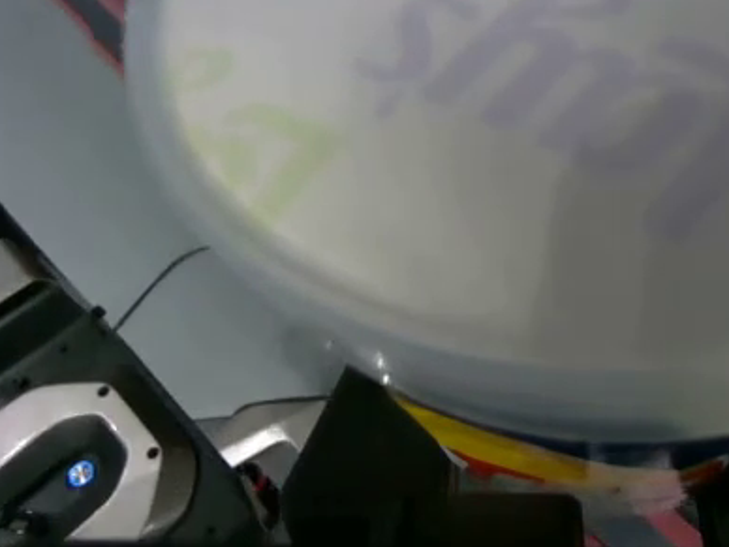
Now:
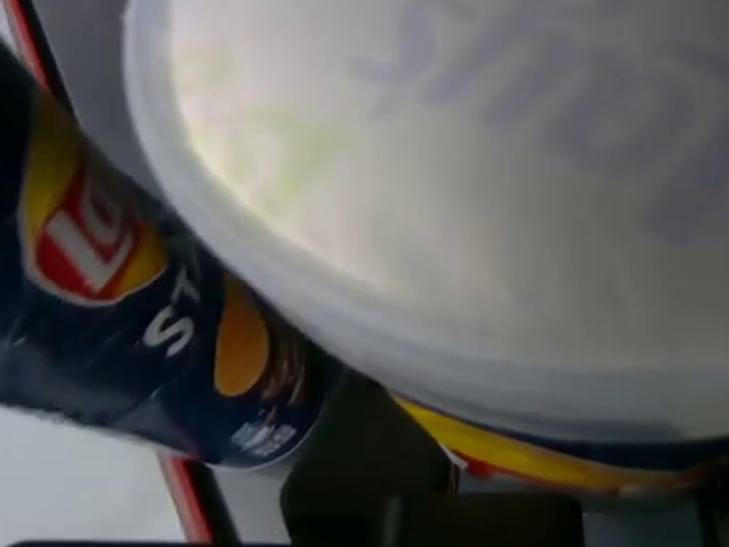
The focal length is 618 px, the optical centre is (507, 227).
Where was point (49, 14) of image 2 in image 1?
out of view
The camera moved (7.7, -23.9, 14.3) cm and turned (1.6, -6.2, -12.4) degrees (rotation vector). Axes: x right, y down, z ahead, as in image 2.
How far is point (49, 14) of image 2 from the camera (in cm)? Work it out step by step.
In image 1: out of view, so can't triangulate
Depth ~ 39.6 cm
